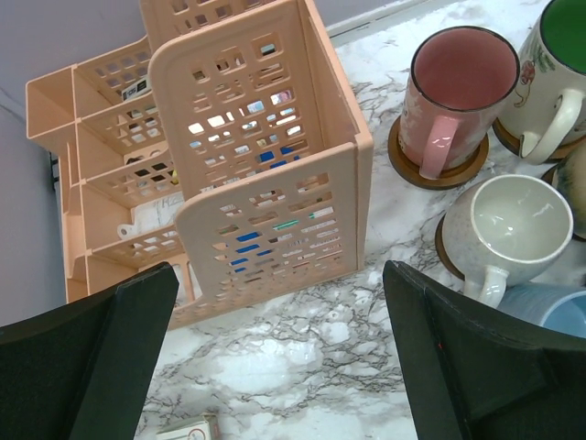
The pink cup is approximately 0.083 m in width.
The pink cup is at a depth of 0.327 m.
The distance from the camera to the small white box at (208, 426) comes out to 0.337 m.
